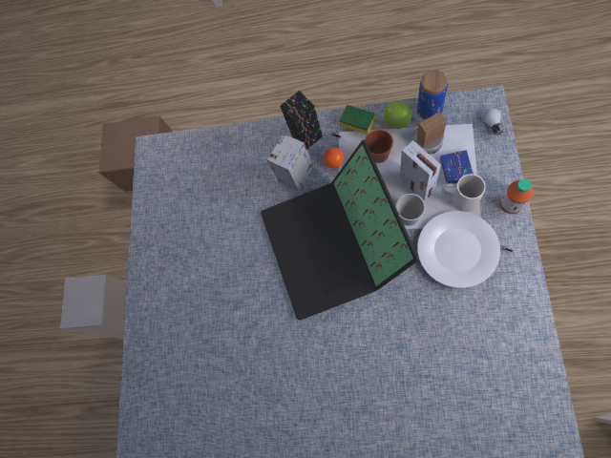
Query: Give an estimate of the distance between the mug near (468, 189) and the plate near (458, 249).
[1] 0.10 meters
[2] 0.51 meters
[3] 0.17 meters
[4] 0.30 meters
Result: 3
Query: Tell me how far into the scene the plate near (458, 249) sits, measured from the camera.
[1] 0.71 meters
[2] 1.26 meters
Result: 2
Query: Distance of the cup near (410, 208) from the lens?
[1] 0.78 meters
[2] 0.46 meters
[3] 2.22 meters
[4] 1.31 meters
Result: 4
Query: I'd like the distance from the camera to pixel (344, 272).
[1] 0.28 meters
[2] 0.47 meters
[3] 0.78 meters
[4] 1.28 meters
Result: 4
